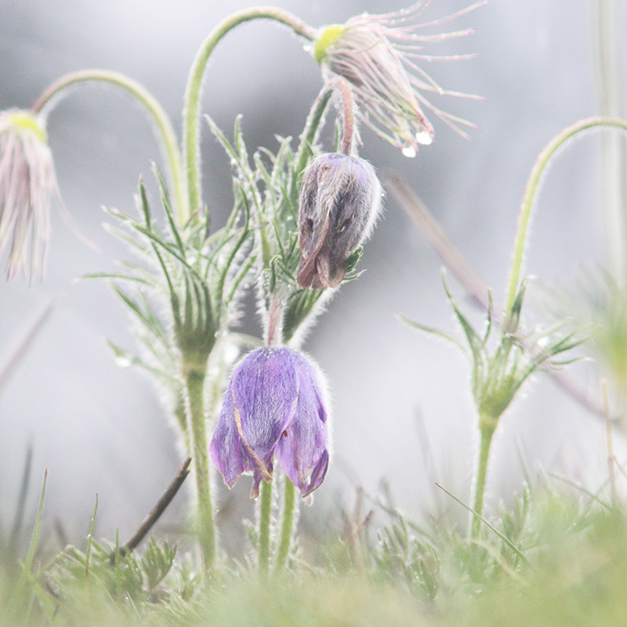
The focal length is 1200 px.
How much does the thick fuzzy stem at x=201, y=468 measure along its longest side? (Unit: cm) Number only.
5.3
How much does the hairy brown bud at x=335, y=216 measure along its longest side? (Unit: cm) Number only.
3.2
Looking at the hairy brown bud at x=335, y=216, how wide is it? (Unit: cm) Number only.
1.8
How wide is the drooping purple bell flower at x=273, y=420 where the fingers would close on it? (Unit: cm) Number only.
2.5
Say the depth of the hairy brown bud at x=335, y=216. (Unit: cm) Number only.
28.3
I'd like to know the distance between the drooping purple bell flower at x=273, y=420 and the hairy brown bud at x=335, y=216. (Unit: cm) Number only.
5.0
